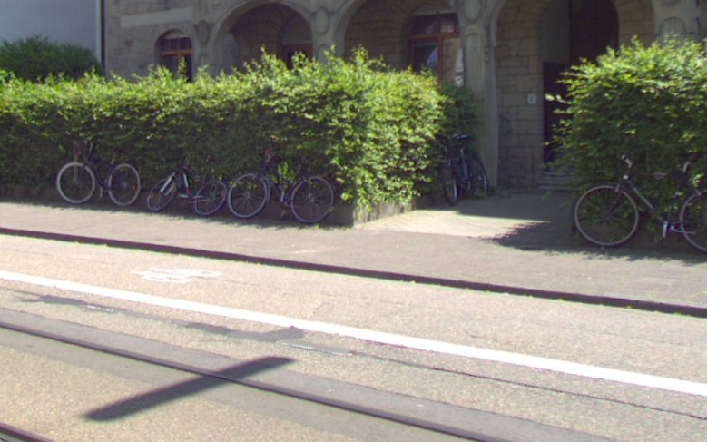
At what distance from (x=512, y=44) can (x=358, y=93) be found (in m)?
5.43

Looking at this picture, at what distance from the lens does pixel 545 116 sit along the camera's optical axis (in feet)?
56.6

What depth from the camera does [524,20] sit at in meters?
16.8

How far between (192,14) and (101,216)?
681cm

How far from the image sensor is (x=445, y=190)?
14.8 metres

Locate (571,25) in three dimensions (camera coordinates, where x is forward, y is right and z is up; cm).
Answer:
(1817, 413, 368)

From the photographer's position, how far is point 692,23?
46.0 ft

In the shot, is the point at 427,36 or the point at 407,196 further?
the point at 427,36

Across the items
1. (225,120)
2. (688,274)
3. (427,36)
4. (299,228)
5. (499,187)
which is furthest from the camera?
(427,36)

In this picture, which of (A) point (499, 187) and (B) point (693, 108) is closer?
(B) point (693, 108)

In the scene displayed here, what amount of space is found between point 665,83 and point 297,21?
10649 millimetres

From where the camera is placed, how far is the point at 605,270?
30.3 feet

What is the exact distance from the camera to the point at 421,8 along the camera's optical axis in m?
18.1

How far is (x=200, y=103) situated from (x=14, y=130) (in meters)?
4.83

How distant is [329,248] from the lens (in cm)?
1056

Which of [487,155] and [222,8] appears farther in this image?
[222,8]

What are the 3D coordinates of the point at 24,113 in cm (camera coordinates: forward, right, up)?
(1623, -615, 190)

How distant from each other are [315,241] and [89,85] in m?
6.57

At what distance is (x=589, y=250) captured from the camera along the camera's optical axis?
1033cm

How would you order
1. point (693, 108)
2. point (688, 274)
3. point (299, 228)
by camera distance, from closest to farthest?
1. point (688, 274)
2. point (693, 108)
3. point (299, 228)

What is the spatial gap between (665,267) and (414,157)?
17.3ft

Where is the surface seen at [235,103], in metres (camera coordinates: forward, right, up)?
(13.56, -1.78, 1.71)

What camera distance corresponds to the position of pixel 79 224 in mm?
12736
